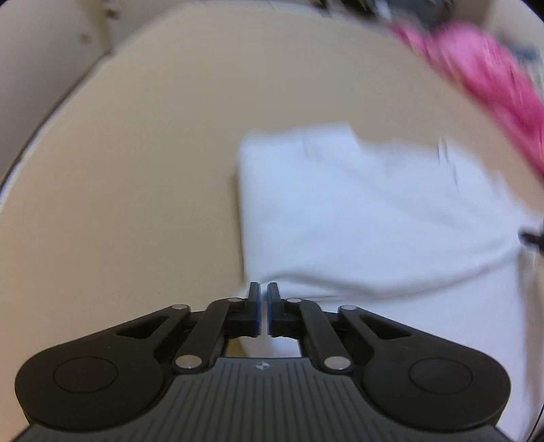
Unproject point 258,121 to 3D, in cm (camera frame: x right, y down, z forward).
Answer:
(-1.1, -14.0, 32.7)

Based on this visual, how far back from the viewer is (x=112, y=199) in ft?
0.77

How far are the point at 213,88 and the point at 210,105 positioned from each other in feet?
0.19

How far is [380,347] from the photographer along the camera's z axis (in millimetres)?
66

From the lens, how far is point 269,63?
0.45 metres

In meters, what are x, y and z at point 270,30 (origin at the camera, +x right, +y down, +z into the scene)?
(0.013, -0.609, 0.625)

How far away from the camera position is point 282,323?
0.10 m

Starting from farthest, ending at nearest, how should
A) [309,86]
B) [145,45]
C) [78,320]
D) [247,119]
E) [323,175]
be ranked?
[145,45] → [309,86] → [247,119] → [323,175] → [78,320]

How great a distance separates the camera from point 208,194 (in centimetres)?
25.2

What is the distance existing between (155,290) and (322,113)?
1.102 ft

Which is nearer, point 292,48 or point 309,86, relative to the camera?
point 309,86

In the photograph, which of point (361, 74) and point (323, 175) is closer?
point (323, 175)

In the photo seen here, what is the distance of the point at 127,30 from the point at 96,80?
160.9cm

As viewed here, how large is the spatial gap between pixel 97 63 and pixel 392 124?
2.10m

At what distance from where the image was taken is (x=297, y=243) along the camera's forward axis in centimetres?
19.8

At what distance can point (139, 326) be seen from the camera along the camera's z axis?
0.08m

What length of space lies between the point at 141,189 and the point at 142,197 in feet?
0.04

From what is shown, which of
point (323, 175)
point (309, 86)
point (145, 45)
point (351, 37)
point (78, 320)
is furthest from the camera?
point (351, 37)

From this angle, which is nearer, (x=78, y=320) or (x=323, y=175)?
(x=78, y=320)

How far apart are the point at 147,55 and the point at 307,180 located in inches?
21.24

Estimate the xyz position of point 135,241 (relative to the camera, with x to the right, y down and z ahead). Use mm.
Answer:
(-121, 15, 214)

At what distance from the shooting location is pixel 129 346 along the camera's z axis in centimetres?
6.3

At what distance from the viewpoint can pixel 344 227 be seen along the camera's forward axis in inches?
8.40
